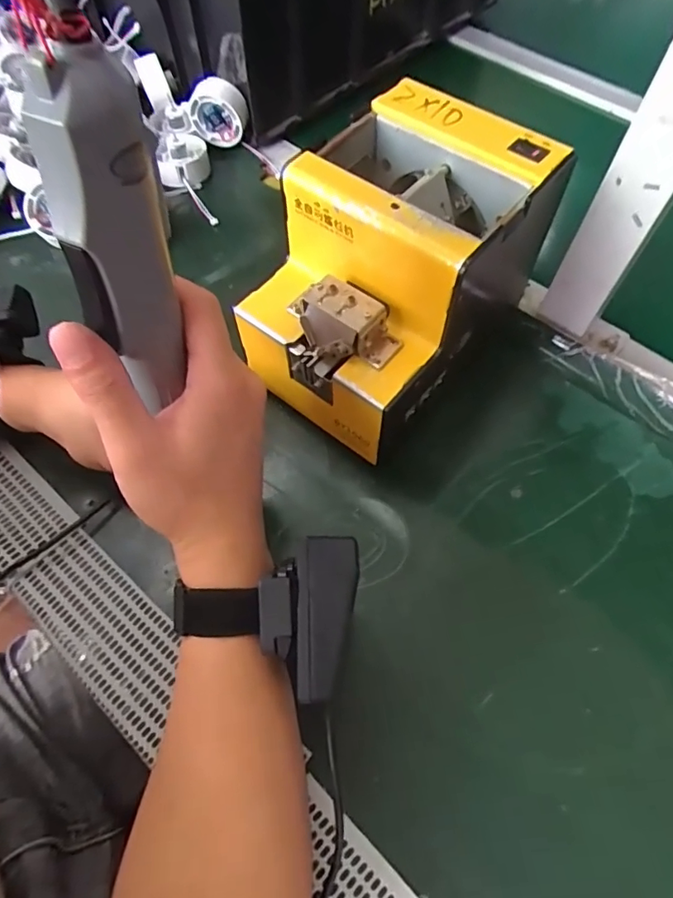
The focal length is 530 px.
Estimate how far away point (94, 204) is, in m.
0.189
